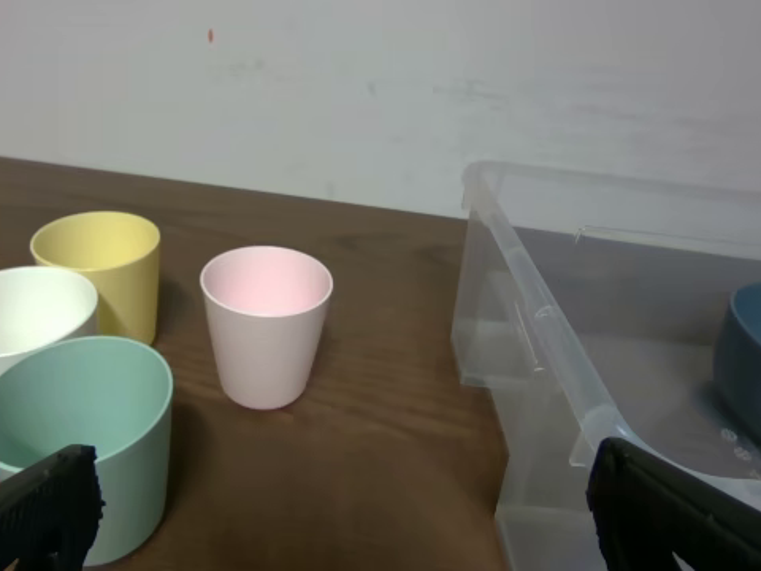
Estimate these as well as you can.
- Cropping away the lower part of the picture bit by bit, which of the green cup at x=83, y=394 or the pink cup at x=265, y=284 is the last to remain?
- the pink cup
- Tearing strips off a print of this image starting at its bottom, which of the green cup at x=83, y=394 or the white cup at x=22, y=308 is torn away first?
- the green cup
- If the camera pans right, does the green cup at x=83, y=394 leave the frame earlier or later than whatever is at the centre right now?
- earlier
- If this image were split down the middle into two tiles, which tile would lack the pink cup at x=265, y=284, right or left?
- right
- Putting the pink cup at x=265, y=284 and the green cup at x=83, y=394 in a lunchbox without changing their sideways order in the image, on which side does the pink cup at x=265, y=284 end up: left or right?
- right
